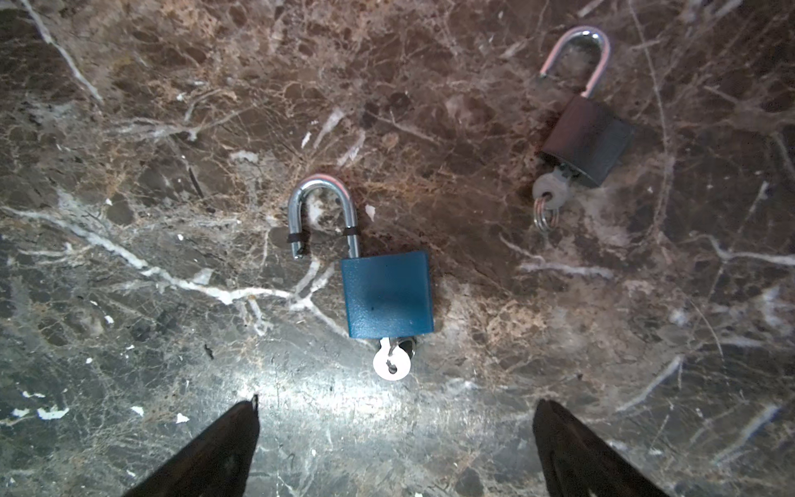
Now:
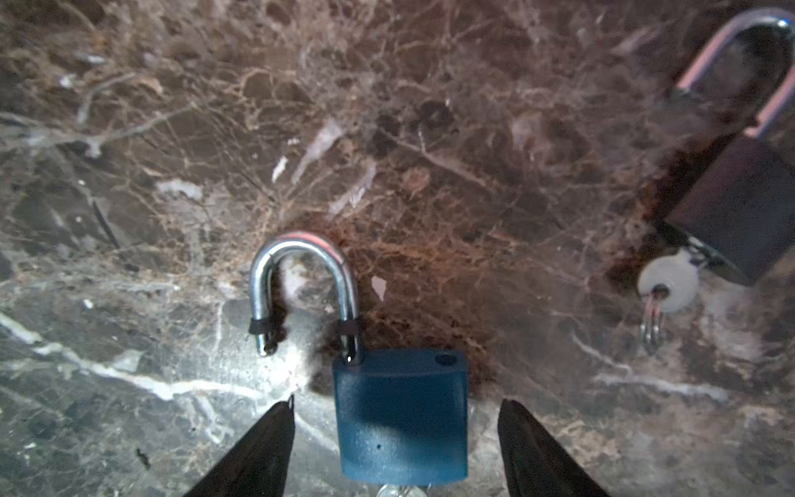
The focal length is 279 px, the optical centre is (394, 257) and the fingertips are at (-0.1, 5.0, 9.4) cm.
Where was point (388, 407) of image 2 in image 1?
[377, 281]
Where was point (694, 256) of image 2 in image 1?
[564, 171]
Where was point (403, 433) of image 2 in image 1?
[388, 297]
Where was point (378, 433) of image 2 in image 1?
[372, 299]
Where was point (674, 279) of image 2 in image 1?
[554, 187]
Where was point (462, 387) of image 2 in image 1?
[425, 263]
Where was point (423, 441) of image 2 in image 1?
[402, 303]
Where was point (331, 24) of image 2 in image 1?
[336, 53]
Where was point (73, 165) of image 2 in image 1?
[179, 146]
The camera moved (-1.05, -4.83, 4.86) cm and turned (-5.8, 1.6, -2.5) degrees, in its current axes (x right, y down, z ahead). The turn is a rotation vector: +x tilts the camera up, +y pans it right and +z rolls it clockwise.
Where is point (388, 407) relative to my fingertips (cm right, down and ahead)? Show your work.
Same point in image 1: (377, 281)
Lens distortion: small
Corrected for the turn = (377, 281) rotated by (5.8, -1.6, 2.5) degrees = (369, 252)
Shift in y = 252 - 407 = -155 px
Pixels from centre = 252 - 257 = -5 px
Depth = (focal length · move down - pixels from centre · move ahead) / shift = (279 · (-4.83) - (-5) · 4.86) / (-155) = (-1347.57 - (-24.3)) / (-155) = -1323.27 / (-155) = 8.5 cm
Right of the camera ≈ -0.2 cm
Down from the camera ≈ 4.3 cm
Offset = (right, down, depth) - fingertips = (-0.2, 4.3, 8.5) - (-0.1, 5.0, 9.4) = (-0.1, -0.7, -0.9) cm
If I closed now, would that point be between the fingertips? maybe
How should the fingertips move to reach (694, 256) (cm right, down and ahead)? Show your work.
Same point in image 1: (564, 171)
Lens distortion: small
Corrected for the turn = (564, 171) rotated by (5.8, -1.6, 2.5) degrees = (564, 148)
Shift in x = 564 - 694 = -130 px
Pixels from centre = 564 - 394 = 170 px
Depth = (focal length · move right - pixels from centre · move ahead) / shift = (279 · (-1.05) - 170 · 4.86) / (-130) = (-292.95 - 826.2) / (-130) = -1119.15 / (-130) = 8.6 cm
Right of the camera = (x - centre x) · depth / focal length = (694 - 394) · 8.6 / 279 = 9.2 cm
Down from the camera = (y - centre y) · depth / focal length = (256 - 257) · 8.6 / 279 = 0.0 cm
Offset = (right, down, depth) - fingertips = (9.2, 0.0, 8.6) - (-0.1, 5.0, 9.4) = (9.3, -5.0, -0.8) cm
If I closed now, would that point be between the fingertips? no
